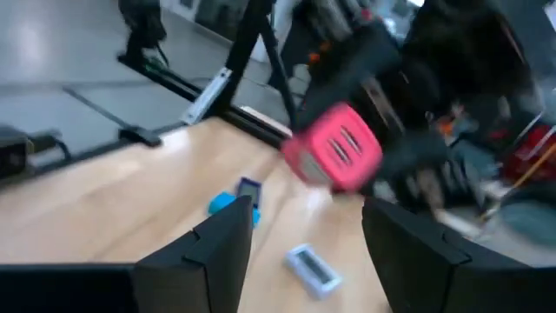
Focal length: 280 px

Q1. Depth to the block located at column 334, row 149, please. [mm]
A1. 137 millimetres from the camera.

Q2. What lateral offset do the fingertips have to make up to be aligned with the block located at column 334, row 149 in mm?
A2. 17 millimetres right, approximately.

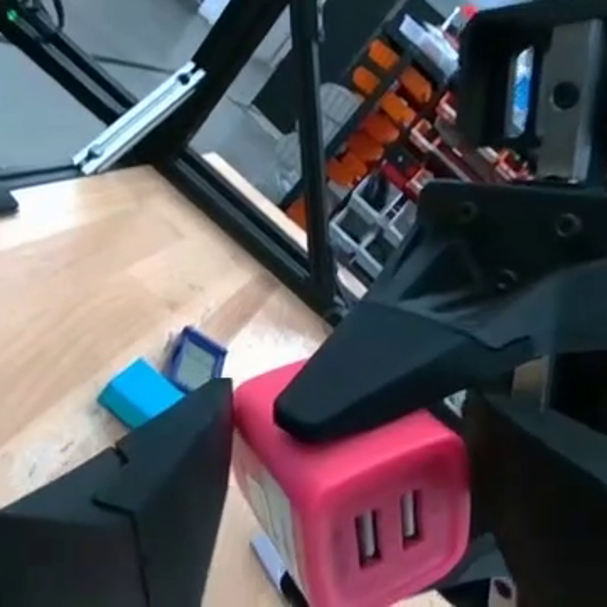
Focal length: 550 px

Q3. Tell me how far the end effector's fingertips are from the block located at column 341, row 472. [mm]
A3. 24 millimetres away.

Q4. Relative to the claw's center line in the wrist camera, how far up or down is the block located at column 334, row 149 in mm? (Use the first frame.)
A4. Target offset 11 millimetres up.

